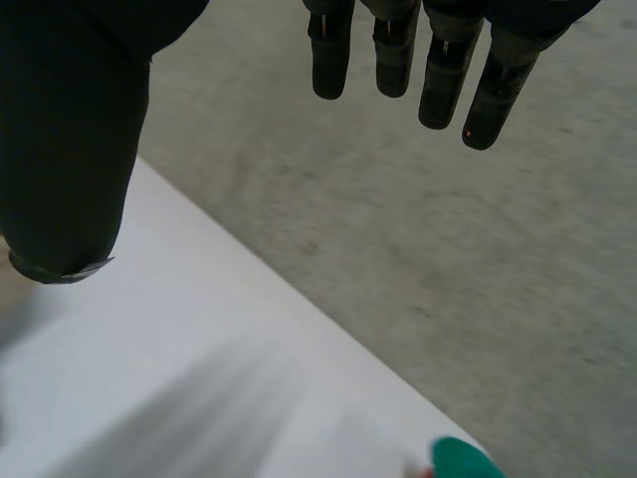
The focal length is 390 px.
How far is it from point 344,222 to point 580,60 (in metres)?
0.404

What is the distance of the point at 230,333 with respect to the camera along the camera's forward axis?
43.1cm

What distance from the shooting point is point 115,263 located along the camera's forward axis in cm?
40.0

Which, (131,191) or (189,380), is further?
(131,191)

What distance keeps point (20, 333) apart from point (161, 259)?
20.0cm

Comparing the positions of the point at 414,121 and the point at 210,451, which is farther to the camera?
the point at 414,121

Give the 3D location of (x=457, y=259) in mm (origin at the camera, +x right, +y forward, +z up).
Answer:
(220, 606, -37)

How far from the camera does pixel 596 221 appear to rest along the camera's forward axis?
554 mm

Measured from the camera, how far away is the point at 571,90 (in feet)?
1.794

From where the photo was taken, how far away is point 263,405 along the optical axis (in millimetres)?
364

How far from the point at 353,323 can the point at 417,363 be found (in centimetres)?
12.1

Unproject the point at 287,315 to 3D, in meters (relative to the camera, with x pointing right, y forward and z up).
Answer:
(-0.040, 0.562, -0.114)

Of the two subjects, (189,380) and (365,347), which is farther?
(365,347)

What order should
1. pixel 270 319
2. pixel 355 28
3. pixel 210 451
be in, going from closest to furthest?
1. pixel 210 451
2. pixel 270 319
3. pixel 355 28

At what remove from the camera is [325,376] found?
1.591ft

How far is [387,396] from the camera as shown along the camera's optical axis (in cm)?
54.8

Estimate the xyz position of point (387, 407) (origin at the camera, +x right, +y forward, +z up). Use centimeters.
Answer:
(9.7, 52.2, -23.0)

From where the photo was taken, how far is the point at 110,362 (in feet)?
0.967

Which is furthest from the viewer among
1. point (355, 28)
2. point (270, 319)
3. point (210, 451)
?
point (355, 28)

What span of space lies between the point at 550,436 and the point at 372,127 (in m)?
0.551

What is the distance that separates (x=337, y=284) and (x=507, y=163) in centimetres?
31.9

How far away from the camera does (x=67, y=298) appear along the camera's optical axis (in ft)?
1.046

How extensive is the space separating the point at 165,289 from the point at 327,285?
0.997 feet
